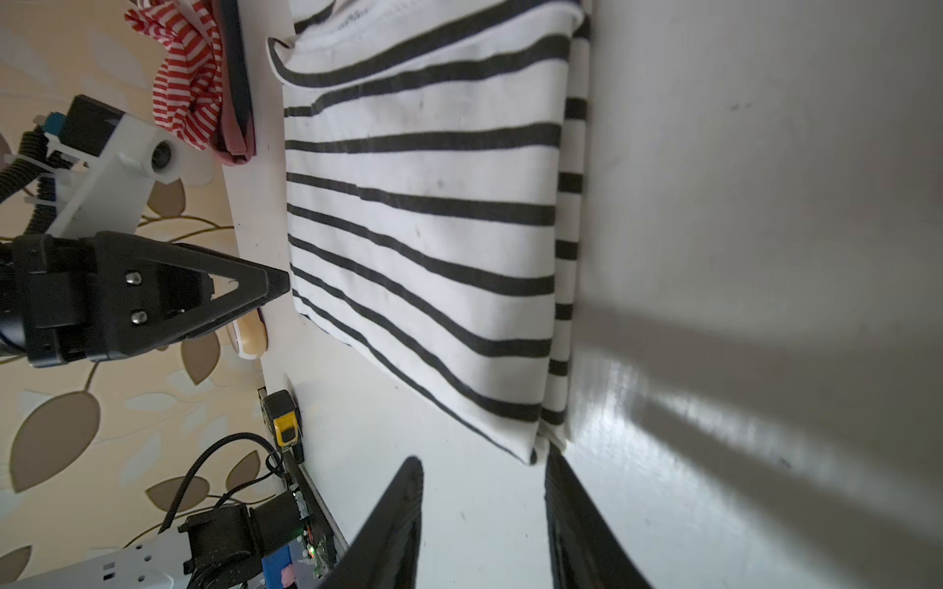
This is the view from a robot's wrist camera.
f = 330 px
The black-striped cloth located at (437, 93), relative to the gripper: left side or right side? Return JSON.
=> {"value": "left"}
The dusty-red cloth located at (188, 82), relative to the gripper: left side or right side? Return JSON.
=> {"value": "left"}
wrist camera vertical offset from the gripper axis to the dusty-red cloth located at (188, 82)
(in inches) A rough figure will do. Return JSON. Positive means down.
=> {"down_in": -4}
